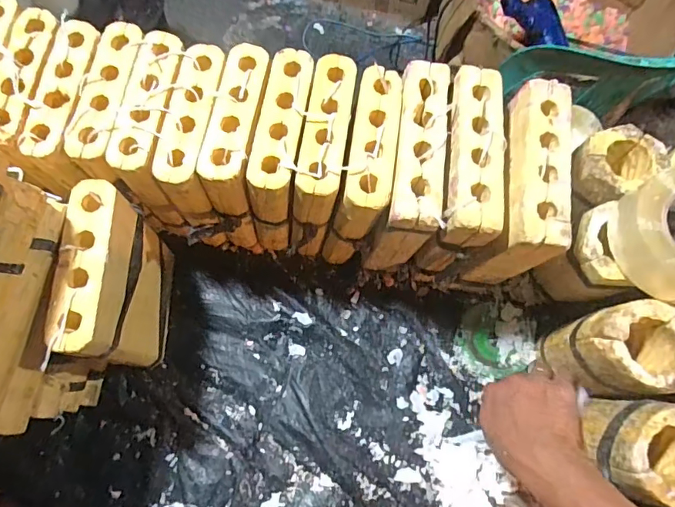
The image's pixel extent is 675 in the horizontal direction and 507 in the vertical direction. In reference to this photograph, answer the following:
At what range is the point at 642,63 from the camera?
30.57 inches

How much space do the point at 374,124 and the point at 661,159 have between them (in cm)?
32.9

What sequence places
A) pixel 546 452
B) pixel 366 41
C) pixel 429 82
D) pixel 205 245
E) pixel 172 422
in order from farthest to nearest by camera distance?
pixel 366 41, pixel 205 245, pixel 172 422, pixel 429 82, pixel 546 452

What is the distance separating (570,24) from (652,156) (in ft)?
2.452

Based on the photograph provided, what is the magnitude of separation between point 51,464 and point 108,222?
12.59 inches

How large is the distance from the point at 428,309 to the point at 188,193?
0.340 meters

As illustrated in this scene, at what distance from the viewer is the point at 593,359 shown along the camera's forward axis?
50.3 cm

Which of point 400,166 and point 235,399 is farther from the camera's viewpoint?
point 235,399

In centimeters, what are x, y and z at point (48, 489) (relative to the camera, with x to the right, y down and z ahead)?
(-33.6, 27.4, 53.6)

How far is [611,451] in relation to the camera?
1.544 ft

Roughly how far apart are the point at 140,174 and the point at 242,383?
11.02 inches

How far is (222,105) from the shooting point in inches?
18.71

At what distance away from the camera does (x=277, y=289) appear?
63.1 cm

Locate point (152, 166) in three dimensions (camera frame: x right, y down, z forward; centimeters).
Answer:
(-18.0, -8.5, 45.0)

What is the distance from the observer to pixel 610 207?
52.2 cm

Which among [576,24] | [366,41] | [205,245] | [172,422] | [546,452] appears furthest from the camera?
[366,41]

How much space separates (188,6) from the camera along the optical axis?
1611 mm

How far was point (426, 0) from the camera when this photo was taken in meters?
1.564

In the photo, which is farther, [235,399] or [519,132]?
[235,399]

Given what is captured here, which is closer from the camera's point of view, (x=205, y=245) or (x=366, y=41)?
(x=205, y=245)

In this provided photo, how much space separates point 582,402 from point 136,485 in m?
0.508

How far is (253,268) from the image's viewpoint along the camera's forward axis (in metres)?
0.634

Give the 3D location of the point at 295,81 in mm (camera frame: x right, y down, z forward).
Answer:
(-44, -178, 486)
